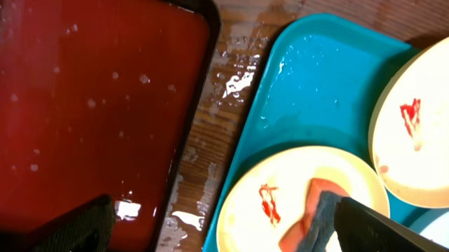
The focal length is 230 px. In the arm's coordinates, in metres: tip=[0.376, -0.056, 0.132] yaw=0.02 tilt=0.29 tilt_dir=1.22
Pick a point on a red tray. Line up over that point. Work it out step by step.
Red tray: pixel (83, 91)
Where the gripper would land: (209, 134)
Gap right in the picture: about -0.116 m
Gap up in the picture: about 0.043 m
Picture right, in the arm's axes = (cos(yaw), sin(yaw)) = (cos(0.02), sin(0.02)) = (1.000, 0.020)
Picture up, in the arm's axes = (-sin(yaw), cos(yaw)) = (-0.020, 1.000)
Move = gap right * picture right + gap up * picture up = -0.116 * (1.000, 0.020) + 0.043 * (-0.020, 1.000) = (-0.117, 0.041) m
Goal = tip + move = (0.376, -0.056) + (-0.117, 0.041) = (0.259, -0.015) m
Distance to move = sqrt((-0.117)^2 + 0.041^2) = 0.124 m
Lined up already (within 0.02 m)? 0.124 >= 0.02, so no
